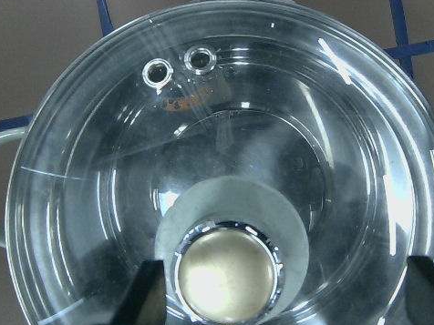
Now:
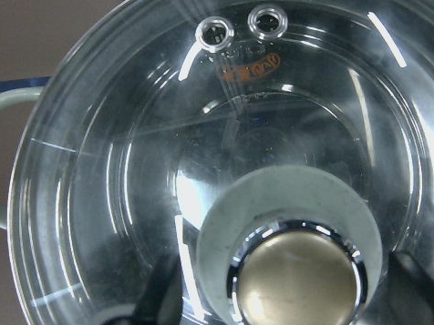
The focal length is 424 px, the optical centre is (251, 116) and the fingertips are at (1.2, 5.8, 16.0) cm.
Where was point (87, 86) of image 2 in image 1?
[63, 124]
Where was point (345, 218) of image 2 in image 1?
[273, 216]
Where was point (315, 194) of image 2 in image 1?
[247, 198]
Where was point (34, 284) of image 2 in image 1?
[32, 292]
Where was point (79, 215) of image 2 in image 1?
[71, 229]
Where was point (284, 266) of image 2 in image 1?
[215, 258]
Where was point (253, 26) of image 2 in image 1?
[188, 64]
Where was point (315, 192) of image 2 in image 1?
[246, 197]
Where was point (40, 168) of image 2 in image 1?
[30, 195]
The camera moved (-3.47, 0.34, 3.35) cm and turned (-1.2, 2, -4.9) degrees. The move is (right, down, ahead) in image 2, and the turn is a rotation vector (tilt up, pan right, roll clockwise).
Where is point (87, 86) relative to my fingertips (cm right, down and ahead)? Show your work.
Match in image 1: (63, 124)
Lens distortion: small
With the camera's turn undone = (63, 124) rotated by (1.2, -2, 4.9) degrees = (45, 98)
Parallax in x = 45 - 87 = -42 px
Pixels from centre = 45 - 251 = -206 px
Depth = (focal length * move right - pixels from centre * move ahead) / parallax = (424 * (-3.47) - (-206) * 3.35) / (-42) = (-1471.28 - (-690.1)) / (-42) = -781.18 / (-42) = 18.6 cm
Right of the camera = (x - centre x) * depth / focal length = (87 - 251) * 18.6 / 424 = -7.2 cm
Down from the camera = (y - centre y) * depth / focal length = (86 - 116) * 18.6 / 424 = -1.3 cm
From the fingertips = (right, down, depth) - fingertips = (-7.2, -1.3, 18.6) - (1.2, 5.8, 16.0) = (-8.4, -7.1, 2.6) cm
Between the fingers? no
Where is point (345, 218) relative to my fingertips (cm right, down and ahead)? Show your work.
Match in image 1: (273, 216)
Lens distortion: small
With the camera's turn undone = (273, 216) rotated by (1.2, -2, 4.9) degrees = (250, 207)
Parallax in x = 250 - 345 = -95 px
Pixels from centre = 250 - 251 = -1 px
Depth = (focal length * move right - pixels from centre * move ahead) / parallax = (424 * (-3.47) - (-1) * 3.35) / (-95) = (-1471.28 - (-3.35)) / (-95) = -1467.93 / (-95) = 15.5 cm
Right of the camera = (x - centre x) * depth / focal length = (345 - 251) * 15.5 / 424 = 3.4 cm
Down from the camera = (y - centre y) * depth / focal length = (218 - 116) * 15.5 / 424 = 3.7 cm
From the fingertips = (right, down, depth) - fingertips = (3.4, 3.7, 15.5) - (1.2, 5.8, 16.0) = (2.2, -2.1, -0.5) cm
Between the fingers? no
